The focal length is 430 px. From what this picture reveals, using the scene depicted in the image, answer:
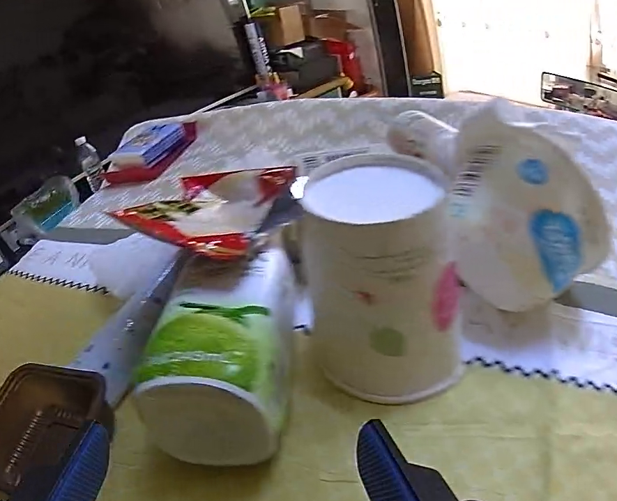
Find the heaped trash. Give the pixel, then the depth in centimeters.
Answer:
(215, 351), 14.1 centimeters

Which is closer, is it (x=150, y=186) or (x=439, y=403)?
(x=439, y=403)

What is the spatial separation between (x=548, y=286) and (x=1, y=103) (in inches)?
61.51

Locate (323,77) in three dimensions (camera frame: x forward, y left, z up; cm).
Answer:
(204.0, -10.3, 86.9)

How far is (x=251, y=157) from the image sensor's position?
0.40 m

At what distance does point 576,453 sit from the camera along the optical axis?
0.13 meters

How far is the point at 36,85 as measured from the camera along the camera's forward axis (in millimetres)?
1215

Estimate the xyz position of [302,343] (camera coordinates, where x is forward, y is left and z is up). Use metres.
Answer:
(0.204, 0.003, -0.045)

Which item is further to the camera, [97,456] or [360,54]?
[360,54]

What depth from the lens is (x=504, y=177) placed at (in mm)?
167

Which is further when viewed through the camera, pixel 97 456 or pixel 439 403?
pixel 439 403

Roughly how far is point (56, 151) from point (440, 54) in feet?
7.49

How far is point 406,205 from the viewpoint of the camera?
0.467 ft

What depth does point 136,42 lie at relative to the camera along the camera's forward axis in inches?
59.00

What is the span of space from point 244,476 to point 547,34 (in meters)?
2.78

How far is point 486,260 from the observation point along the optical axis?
17.2 centimetres

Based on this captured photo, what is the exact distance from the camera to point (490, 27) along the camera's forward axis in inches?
87.69

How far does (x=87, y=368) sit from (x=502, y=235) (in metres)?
0.20
